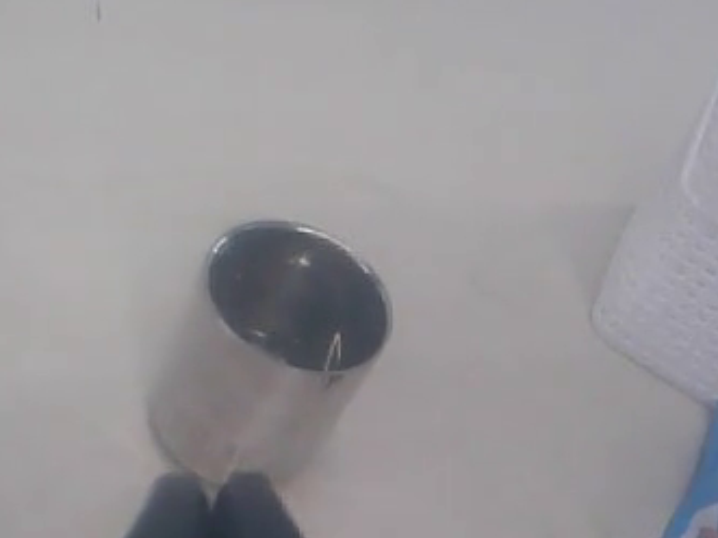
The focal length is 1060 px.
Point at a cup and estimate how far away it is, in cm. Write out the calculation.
Pixel: (289, 319)
Edge pixels: (183, 324), (352, 392)
Size in pixels = √((352 − 183)² + (392 − 324)²) = 182 px
Physical size ≈ 6.0 cm
Depth = focal length × physical size ÷ size in pixels = 1060 × 6.0 ÷ 182 = 34.9 cm
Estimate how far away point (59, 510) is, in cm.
37.6
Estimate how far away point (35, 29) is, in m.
0.577
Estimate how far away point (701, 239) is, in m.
0.474
